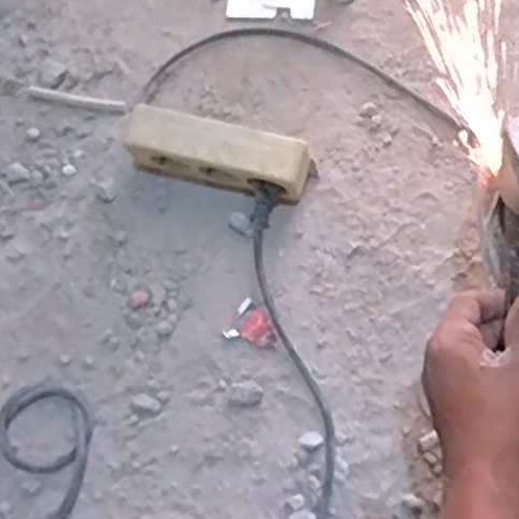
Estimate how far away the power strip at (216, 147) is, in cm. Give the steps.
Endpoints: (122, 131), (309, 174)
Real span ≈ 17.1 cm
Span in the image = √((309 − 122)² + (174 − 131)²) = 192 px
Focal length ≈ 770 px
Distance from the camera = focal length × real span ÷ span in the image = 770 × 17.1 ÷ 192 = 68.6 cm
